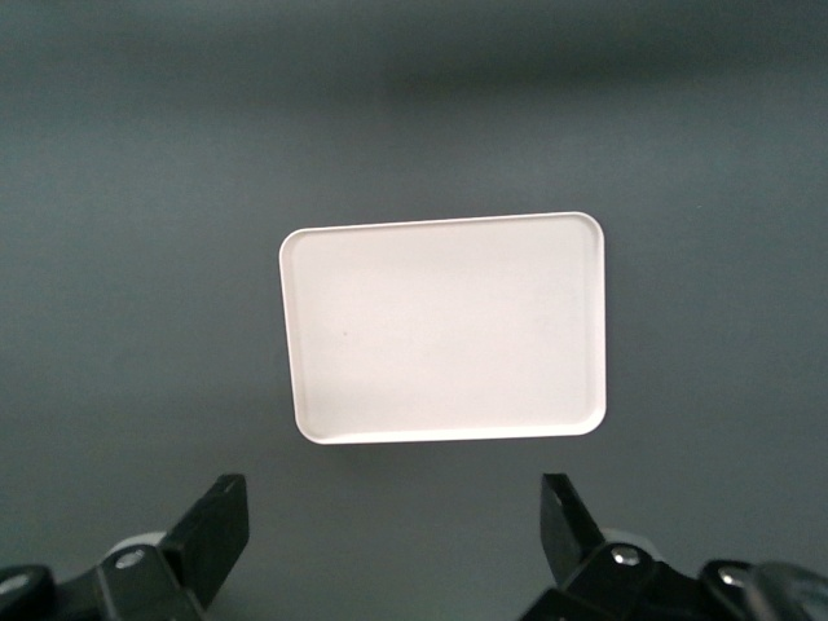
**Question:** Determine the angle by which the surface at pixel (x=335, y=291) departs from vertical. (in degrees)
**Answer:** 90°.

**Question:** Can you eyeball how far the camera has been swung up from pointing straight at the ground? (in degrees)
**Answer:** 9°.

